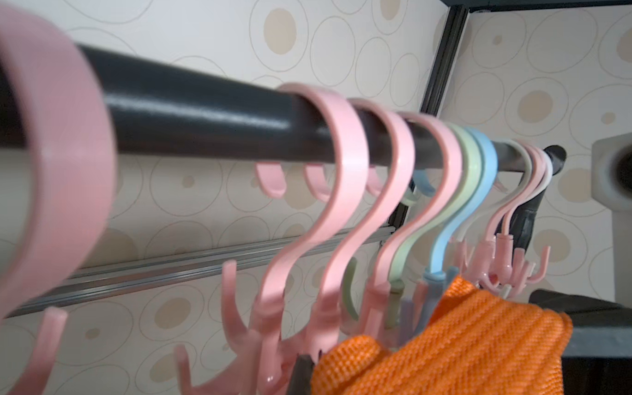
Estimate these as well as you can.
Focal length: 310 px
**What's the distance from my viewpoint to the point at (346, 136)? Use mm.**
Relative to the camera, the point at (346, 136) sits at a depth of 80 mm.

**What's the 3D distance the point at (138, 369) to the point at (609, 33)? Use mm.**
The distance separating the point at (138, 369) and the point at (609, 33) is roughly 957 mm.

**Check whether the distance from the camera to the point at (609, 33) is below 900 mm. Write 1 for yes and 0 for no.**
1

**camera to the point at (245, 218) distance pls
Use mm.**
The point at (245, 218) sits 547 mm from the camera.

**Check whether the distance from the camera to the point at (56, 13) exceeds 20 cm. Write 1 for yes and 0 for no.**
1

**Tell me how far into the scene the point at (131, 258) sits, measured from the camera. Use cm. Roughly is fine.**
Relative to the camera, the point at (131, 258) sits at a depth of 45 cm.

